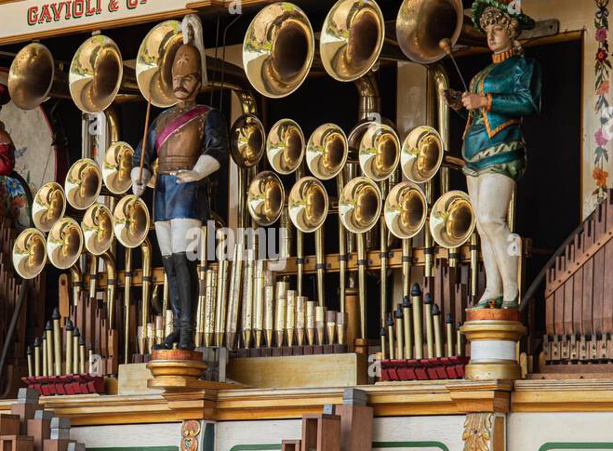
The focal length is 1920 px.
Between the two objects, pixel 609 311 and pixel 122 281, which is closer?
pixel 609 311

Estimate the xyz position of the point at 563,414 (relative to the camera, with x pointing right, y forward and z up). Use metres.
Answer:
(1.06, 7.92, -0.78)

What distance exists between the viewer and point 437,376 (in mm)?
8478

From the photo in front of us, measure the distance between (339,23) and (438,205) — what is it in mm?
949

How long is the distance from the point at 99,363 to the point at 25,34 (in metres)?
1.75

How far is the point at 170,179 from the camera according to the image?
9245 mm

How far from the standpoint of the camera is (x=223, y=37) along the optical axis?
9645 mm

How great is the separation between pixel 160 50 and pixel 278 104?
99cm

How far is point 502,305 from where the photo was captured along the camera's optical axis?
323 inches

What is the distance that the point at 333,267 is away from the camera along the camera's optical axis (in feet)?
30.6

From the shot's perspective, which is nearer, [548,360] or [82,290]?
[548,360]

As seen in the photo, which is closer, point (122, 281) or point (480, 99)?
point (480, 99)

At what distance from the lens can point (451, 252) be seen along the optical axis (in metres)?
8.73

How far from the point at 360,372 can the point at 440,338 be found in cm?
51

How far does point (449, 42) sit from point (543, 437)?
72.3 inches

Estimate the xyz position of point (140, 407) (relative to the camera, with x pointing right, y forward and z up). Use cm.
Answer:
(-80, 923, -88)

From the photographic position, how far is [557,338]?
8.12 meters

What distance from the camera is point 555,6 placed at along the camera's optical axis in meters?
9.10

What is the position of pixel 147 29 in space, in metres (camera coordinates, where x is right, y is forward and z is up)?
(-0.83, 9.97, 1.02)

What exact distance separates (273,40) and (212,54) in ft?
3.85

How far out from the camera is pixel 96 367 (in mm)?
9722
